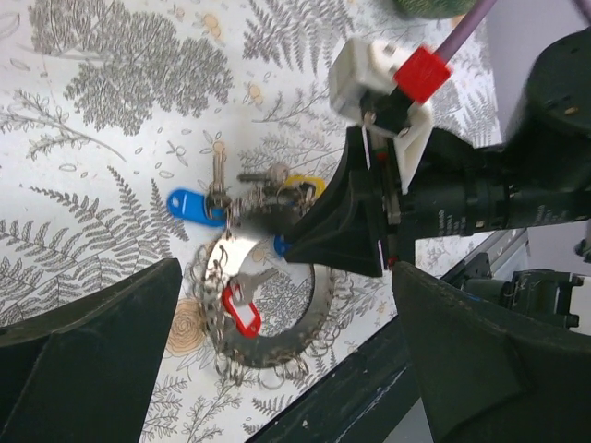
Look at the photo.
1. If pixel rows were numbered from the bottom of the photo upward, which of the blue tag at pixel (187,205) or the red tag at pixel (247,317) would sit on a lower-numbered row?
the red tag
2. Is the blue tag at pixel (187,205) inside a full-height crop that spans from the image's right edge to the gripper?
no
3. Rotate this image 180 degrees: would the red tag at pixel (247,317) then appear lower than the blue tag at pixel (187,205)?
no
